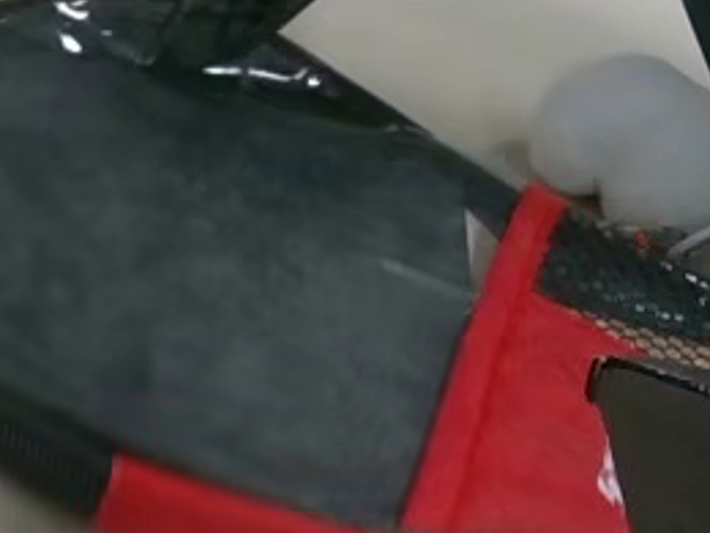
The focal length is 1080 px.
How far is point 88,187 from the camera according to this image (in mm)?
263

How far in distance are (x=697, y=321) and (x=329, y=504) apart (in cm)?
14.9

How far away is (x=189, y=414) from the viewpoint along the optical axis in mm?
220

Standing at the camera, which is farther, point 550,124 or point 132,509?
point 550,124

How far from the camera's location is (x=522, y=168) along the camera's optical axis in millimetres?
360

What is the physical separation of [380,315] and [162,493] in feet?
0.311

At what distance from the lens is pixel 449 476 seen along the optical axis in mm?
233

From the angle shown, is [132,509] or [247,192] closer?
[132,509]

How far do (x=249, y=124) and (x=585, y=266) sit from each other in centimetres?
10.3

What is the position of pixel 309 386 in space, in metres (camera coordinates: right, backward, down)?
(-0.010, -0.241, 0.027)

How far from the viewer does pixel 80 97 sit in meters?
0.290

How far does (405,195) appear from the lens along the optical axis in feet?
1.036

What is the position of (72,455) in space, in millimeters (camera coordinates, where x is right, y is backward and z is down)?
(-52, -194, 35)

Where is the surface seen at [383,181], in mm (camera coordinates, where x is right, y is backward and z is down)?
(7, -316, -24)

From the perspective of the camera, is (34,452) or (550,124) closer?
(34,452)

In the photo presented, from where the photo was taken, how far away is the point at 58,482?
7.62 inches

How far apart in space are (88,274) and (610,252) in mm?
161

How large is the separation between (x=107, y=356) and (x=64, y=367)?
1.1 centimetres

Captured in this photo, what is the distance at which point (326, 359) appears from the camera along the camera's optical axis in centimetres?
25.1

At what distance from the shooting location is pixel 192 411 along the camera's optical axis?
0.221 metres
